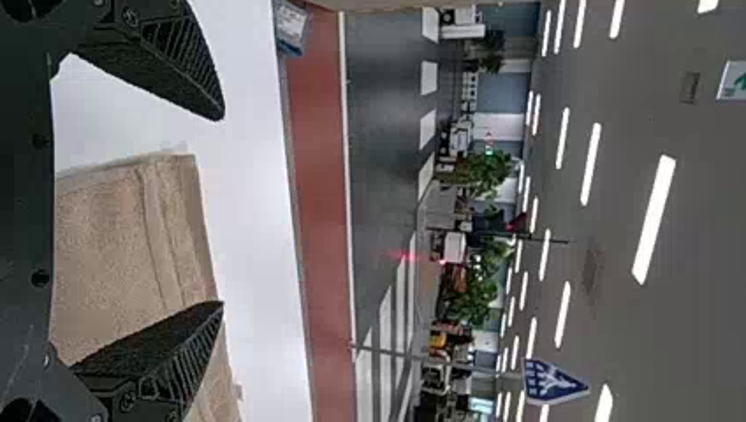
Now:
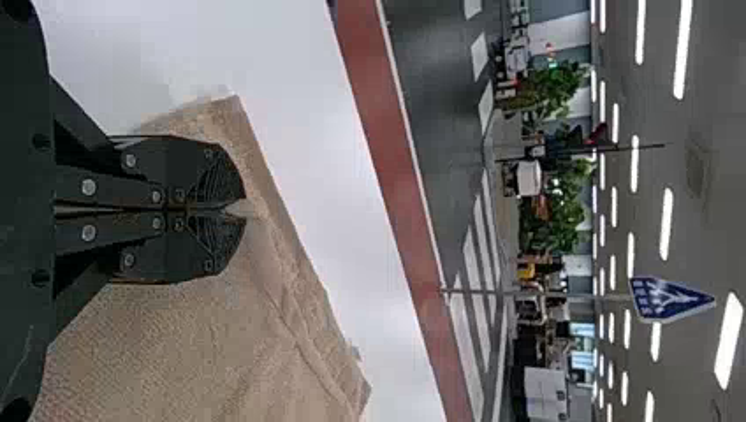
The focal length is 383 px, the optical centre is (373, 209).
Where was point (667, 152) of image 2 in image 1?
[570, 249]
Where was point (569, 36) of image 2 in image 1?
[507, 130]
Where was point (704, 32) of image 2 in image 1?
[606, 155]
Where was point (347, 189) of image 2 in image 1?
[262, 228]
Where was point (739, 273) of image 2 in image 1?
[618, 368]
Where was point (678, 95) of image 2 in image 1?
[583, 202]
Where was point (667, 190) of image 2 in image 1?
[567, 283]
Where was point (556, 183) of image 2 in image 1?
[478, 259]
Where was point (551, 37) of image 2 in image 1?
[492, 128]
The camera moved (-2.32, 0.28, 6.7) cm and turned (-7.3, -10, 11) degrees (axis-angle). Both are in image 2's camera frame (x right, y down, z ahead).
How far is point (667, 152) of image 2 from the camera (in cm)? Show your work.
In image 1: (570, 249)
Lens distortion: small
Without the rotation = (570, 249) rotated by (7.3, 10, -11) degrees = (664, 152)
Parallax in x = 664 - 667 = -3 px, too small to triangulate
Depth ≈ 580.3 cm
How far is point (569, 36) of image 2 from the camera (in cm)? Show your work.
In image 1: (507, 130)
Lens distortion: small
Without the rotation = (507, 130) rotated by (7.3, 10, -11) degrees = (570, 34)
Parallax in y = 34 - 36 = -2 px, too small to triangulate
Depth ≈ 1220.2 cm
